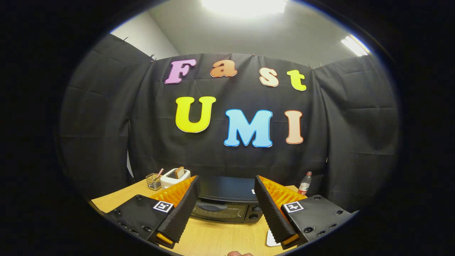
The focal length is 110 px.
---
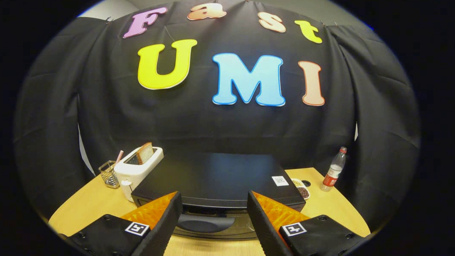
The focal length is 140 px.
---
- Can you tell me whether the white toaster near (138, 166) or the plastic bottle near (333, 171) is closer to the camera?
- the white toaster
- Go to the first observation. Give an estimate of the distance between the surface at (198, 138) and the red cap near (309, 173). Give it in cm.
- 77.2 cm
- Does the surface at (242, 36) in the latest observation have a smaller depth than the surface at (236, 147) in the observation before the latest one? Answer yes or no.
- yes
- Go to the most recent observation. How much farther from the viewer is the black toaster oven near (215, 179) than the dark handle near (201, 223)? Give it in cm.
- 11.5 cm
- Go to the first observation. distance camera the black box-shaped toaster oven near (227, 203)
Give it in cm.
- 30.8 cm
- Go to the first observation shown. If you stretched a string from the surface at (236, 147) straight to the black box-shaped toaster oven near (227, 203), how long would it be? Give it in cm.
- 49.8 cm
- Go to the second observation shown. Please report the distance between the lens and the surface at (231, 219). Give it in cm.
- 15.7 cm
